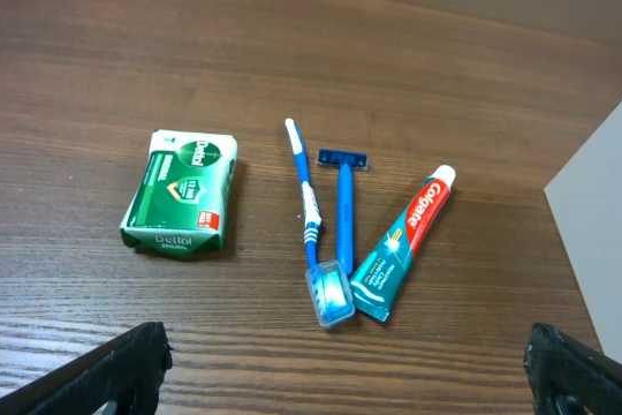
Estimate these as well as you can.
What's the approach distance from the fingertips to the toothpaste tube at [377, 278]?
Along the tool axis, the toothpaste tube at [377, 278] sits beyond the tool tip by 12.2 centimetres.
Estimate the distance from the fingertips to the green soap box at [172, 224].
The straight-line distance between the gripper tips and the green soap box is 15.9 centimetres.
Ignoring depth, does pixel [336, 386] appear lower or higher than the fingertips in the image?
Pixel [336, 386] is lower in the image.
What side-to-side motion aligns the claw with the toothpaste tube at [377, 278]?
Lining my fingers up with the toothpaste tube at [377, 278] takes a sideways move of 1.8 centimetres to the right.
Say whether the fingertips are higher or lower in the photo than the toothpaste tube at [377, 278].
In the photo, the fingertips appear lower than the toothpaste tube at [377, 278].
